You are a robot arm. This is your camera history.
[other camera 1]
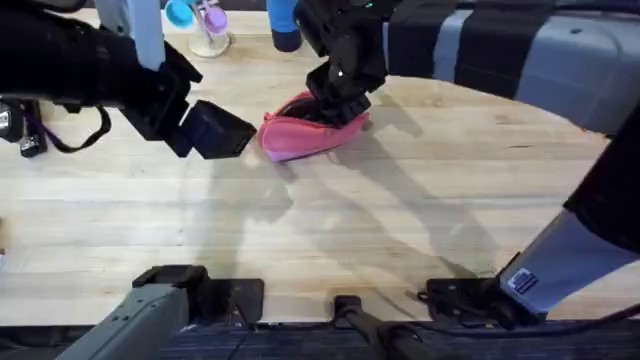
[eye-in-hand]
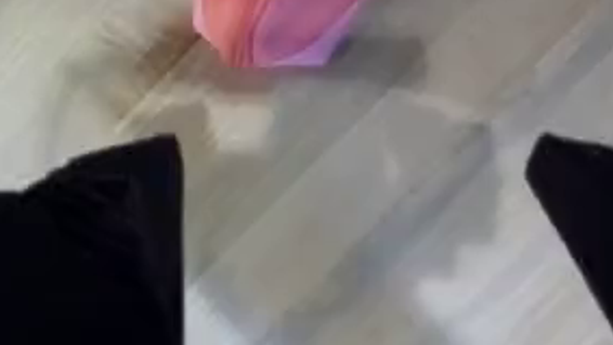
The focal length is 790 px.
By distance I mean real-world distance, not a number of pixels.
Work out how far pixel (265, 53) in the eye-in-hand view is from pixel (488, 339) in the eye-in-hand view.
19.7 centimetres

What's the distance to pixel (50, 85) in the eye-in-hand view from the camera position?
42.1 centimetres

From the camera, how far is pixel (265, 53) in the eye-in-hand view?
38.6 centimetres

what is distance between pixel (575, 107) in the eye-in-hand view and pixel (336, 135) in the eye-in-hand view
12.6 centimetres

